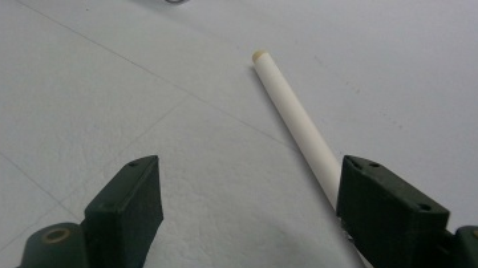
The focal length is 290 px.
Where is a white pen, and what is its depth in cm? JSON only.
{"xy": [295, 125], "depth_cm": 15.6}
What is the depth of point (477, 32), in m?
0.245
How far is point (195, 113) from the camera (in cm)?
16.5
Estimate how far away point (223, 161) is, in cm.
14.7
